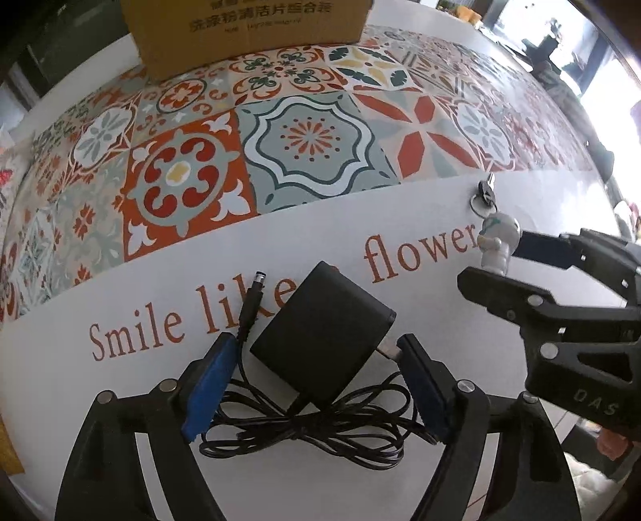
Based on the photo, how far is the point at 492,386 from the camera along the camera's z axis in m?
0.12

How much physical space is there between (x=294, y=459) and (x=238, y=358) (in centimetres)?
6.6

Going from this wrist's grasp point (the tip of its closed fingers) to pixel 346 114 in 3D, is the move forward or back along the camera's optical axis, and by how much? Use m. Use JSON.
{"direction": "forward", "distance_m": 0.025}

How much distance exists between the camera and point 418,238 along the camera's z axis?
13.9 centimetres

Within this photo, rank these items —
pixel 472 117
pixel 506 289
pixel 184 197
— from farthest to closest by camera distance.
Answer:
pixel 472 117 > pixel 184 197 > pixel 506 289

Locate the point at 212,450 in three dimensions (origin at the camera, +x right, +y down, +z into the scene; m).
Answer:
(-0.052, 0.087, 0.090)

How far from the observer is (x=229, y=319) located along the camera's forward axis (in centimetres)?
12.0

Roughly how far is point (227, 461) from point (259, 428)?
4.4cm

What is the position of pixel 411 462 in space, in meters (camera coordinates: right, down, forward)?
(0.058, 0.117, 0.110)

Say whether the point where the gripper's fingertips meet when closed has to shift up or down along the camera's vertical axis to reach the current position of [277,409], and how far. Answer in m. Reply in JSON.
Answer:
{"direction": "down", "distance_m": 0.035}

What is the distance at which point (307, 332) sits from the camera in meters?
0.10

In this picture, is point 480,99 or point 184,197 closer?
point 184,197

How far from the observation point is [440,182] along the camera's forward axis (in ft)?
0.49

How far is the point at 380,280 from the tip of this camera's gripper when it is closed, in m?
0.05

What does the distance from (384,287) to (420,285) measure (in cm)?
2.3

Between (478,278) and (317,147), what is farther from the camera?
(317,147)

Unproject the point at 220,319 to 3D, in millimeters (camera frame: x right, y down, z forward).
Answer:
(-51, 24, 119)

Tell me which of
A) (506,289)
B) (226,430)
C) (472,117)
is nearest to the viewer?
(506,289)

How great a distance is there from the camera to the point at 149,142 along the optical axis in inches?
5.43

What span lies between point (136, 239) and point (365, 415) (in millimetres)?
163

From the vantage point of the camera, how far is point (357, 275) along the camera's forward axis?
0.13 m

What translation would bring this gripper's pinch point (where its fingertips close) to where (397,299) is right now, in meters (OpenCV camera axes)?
(0.044, -0.020, 0.000)

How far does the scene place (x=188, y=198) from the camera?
0.430ft

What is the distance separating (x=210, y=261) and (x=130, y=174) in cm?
10.3

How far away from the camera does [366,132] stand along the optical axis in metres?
0.15

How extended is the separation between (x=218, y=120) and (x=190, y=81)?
0.08 m

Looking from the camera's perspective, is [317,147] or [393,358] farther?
[317,147]
